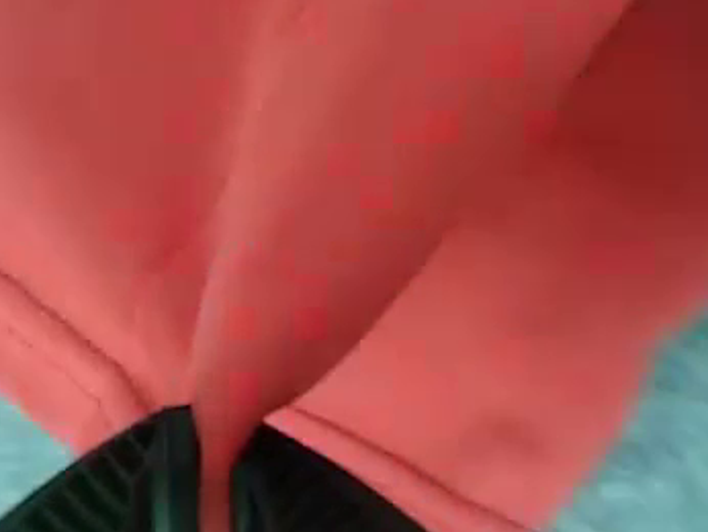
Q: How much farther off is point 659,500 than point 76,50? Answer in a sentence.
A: Along the optical axis, point 659,500 lies beyond point 76,50 by 2.4 cm.
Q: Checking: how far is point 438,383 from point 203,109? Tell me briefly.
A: Point 438,383 and point 203,109 are 6.3 cm apart.
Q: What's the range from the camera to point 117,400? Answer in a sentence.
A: Relative to the camera, point 117,400 sits at a depth of 16.9 cm.
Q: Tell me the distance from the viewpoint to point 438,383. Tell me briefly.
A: In camera coordinates, point 438,383 has a depth of 16.5 cm.
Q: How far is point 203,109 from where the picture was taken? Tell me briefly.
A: The photo places point 203,109 at a depth of 15.8 cm.
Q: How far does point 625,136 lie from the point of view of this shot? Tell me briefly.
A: By my estimate, point 625,136 is 15.0 cm from the camera.
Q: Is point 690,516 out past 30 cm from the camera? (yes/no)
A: No.
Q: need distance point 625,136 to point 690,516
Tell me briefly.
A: The straight-line distance between point 625,136 and point 690,516 is 7.6 cm.
